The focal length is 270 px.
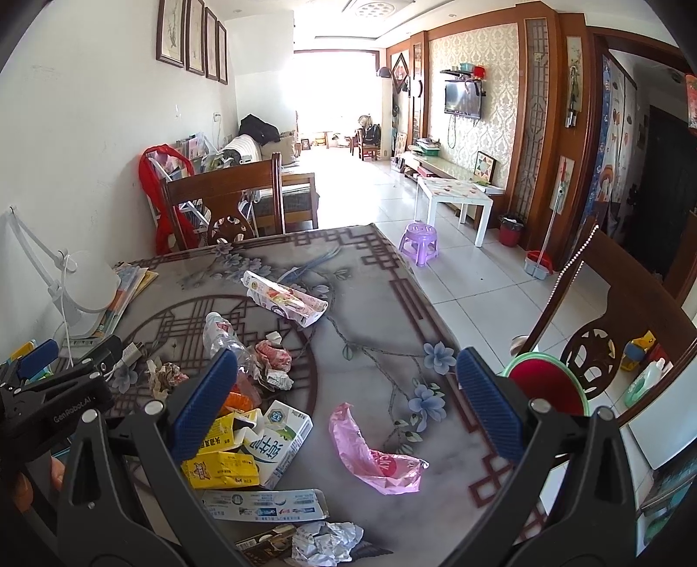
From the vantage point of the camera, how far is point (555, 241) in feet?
5.620

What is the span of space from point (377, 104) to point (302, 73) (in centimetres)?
154.6

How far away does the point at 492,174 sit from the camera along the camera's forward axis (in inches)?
95.28

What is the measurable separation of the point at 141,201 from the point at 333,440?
3.812ft

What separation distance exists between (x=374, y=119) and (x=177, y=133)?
13.788ft

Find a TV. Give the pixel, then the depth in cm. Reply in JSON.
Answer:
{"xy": [463, 99], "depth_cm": 243.7}

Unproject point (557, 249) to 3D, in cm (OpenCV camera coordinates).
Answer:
(174.5, -19.9, 170.8)

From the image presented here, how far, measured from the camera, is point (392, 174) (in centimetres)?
394.5

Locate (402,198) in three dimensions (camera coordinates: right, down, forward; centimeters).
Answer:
(66.0, -89.2, 306.0)

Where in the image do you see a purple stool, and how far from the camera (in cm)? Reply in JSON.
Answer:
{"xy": [419, 237], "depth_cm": 188.0}

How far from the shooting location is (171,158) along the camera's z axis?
1050mm

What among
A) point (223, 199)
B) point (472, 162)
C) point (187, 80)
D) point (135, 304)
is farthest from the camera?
point (472, 162)

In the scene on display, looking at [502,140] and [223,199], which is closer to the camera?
[223,199]

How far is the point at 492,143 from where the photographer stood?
2.295 meters

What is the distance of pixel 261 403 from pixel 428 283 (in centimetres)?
156.8

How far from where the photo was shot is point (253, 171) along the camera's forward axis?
0.774 meters

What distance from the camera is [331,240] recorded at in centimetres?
72.2

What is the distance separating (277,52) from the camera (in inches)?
98.70

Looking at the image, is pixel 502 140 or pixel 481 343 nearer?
pixel 481 343

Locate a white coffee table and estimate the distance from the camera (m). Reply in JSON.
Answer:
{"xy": [455, 196], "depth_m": 1.923}
